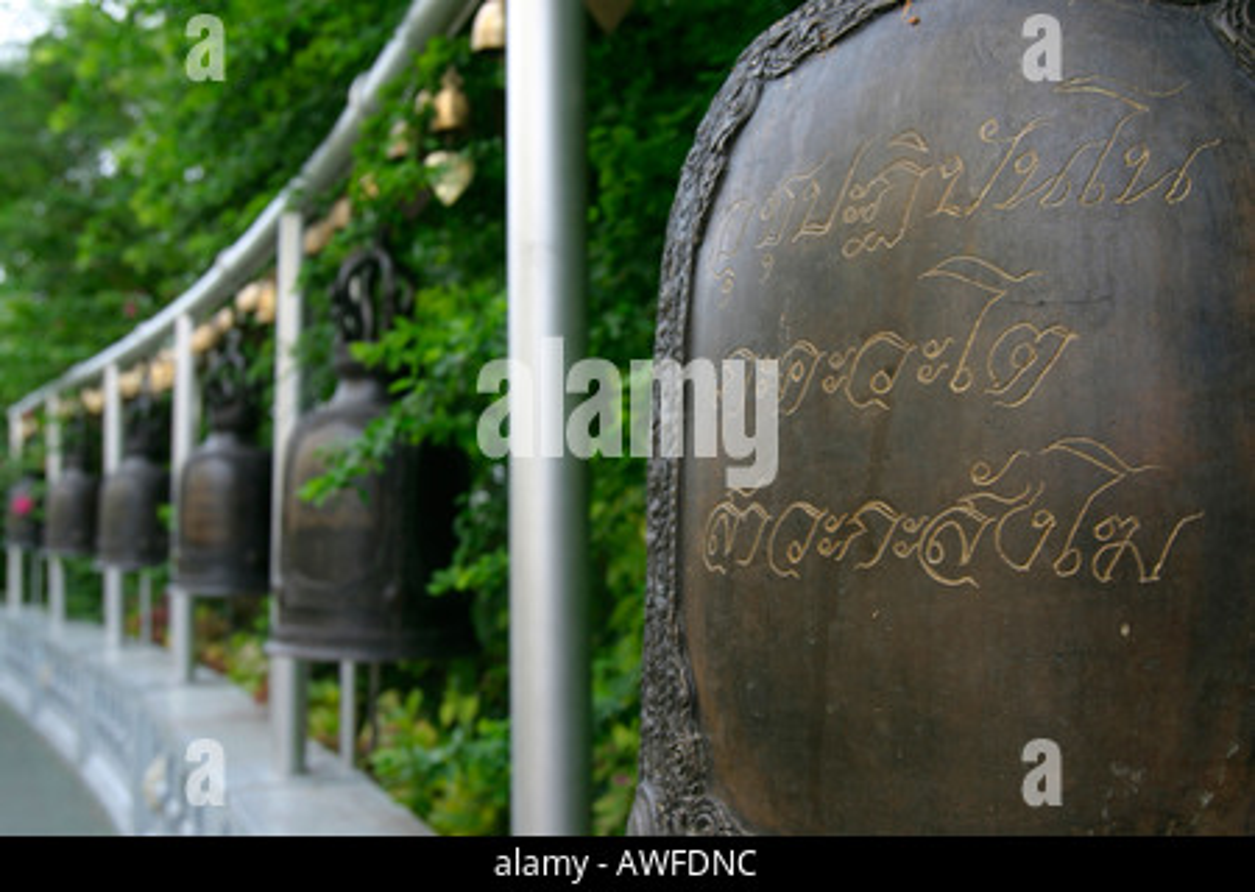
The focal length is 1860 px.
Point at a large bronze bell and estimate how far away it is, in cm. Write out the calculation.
Location: (366, 517)
Opposite edges: (358, 255), (366, 659)
Size in the image = √((366 - 358)² + (659 - 255)²) = 404 px
Real size ≈ 82.9 cm
Depth = focal length × real size / size in the image = 1860 × 82.9 / 404 = 381.7 cm
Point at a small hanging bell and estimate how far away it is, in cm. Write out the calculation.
Location: (227, 491)
Opposite edges: (221, 595), (232, 330)
Size in the image = √((232 - 221)² + (595 - 330)²) = 265 px
Real size ≈ 69.5 cm
Depth = focal length × real size / size in the image = 1860 × 69.5 / 265 = 487.8 cm
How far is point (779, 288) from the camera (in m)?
2.34
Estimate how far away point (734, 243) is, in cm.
239.7
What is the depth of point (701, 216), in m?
2.45
